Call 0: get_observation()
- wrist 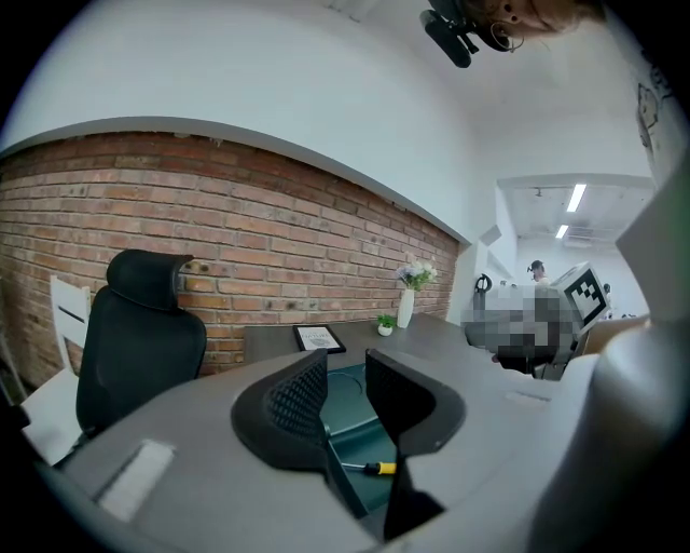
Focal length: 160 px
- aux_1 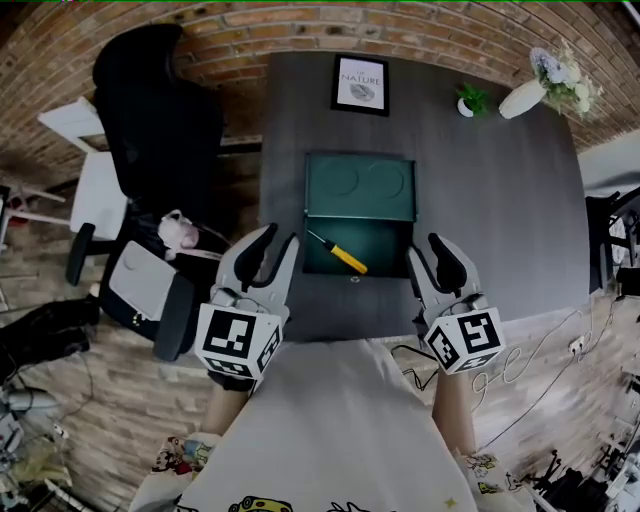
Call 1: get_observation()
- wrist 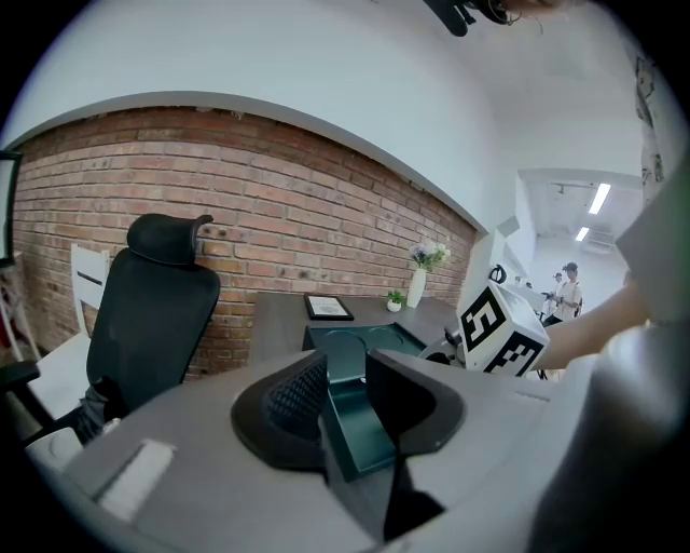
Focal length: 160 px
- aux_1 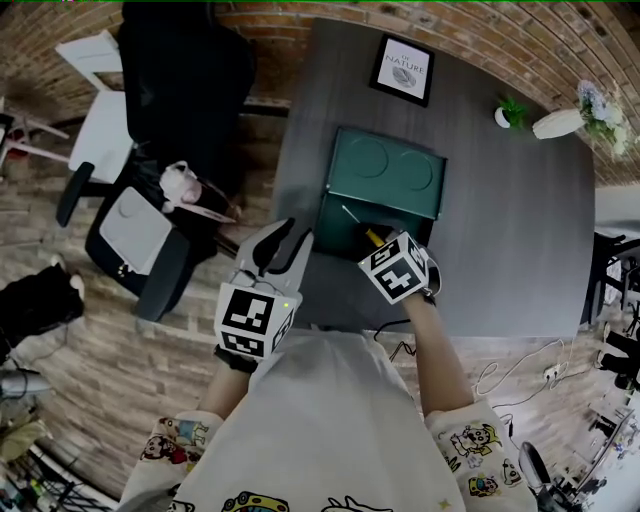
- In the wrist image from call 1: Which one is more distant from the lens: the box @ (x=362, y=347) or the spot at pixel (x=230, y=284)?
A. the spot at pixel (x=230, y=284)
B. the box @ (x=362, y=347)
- A.
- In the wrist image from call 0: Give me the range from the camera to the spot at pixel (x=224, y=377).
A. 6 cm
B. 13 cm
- A.
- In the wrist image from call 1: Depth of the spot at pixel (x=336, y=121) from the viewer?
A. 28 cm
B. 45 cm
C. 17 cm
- B.
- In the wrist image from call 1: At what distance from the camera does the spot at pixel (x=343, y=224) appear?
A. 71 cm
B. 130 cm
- A.
